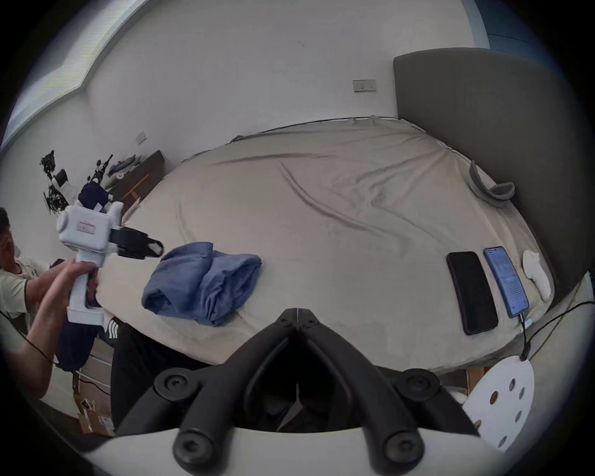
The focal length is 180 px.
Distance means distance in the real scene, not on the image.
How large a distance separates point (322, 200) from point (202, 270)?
12.63 inches

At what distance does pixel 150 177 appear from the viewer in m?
1.266

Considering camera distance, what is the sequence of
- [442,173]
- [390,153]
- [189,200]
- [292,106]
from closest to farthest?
1. [442,173]
2. [390,153]
3. [189,200]
4. [292,106]

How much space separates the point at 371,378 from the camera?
47 mm

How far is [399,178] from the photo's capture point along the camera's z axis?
17.35 inches

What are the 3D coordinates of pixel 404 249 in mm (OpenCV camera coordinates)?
(202, 20, 295)

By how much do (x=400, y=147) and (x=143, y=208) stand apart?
143.5cm

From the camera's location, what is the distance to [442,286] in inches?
8.91

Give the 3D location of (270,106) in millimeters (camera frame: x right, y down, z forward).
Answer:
(-205, -1013, 1096)

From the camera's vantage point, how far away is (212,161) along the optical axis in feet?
3.170

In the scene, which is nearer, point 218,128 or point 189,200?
point 189,200

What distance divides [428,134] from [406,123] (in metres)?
0.237

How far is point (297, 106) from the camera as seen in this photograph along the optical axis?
1.092 meters

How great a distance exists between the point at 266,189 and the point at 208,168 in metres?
0.598

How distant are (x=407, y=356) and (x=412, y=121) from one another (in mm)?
1271

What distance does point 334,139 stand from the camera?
745mm

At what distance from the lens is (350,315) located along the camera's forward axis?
0.241 m

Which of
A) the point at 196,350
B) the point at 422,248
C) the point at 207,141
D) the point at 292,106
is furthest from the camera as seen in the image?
the point at 207,141

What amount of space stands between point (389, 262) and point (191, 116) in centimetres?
176.9

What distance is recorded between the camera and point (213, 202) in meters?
0.573

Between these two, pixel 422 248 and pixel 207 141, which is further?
pixel 207 141

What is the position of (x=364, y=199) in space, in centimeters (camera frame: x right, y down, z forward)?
(16.6, -9.7, 40.9)

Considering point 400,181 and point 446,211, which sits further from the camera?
point 400,181
